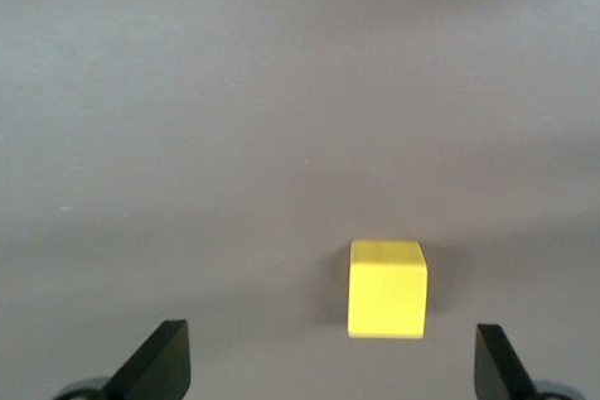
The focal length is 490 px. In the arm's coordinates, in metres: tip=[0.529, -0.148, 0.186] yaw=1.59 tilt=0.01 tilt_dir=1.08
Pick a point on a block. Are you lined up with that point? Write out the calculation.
Block: pixel (387, 289)
Spot straight below the gripper: (348, 210)
Offset right in the picture ≈ 0.025 m
Offset up in the picture ≈ -0.041 m
Picture right, in the arm's axes = (cos(yaw), sin(yaw)) = (cos(1.59), sin(1.59)) = (-0.019, 1.000)
Picture up, in the arm's axes = (-sin(yaw), cos(yaw)) = (-1.000, -0.019)
Move = offset right * picture right + offset up * picture up = 0.025 * (-0.019, 1.000) + (-0.041) * (-1.000, -0.019) = (0.041, 0.026) m
Goal = tip + move = (0.529, -0.148) + (0.041, 0.026) = (0.570, -0.122) m
Length of the move = sqrt(0.041^2 + 0.026^2) = 0.049 m
Lined up (within 0.02 m)? 0.049 >= 0.02, so no
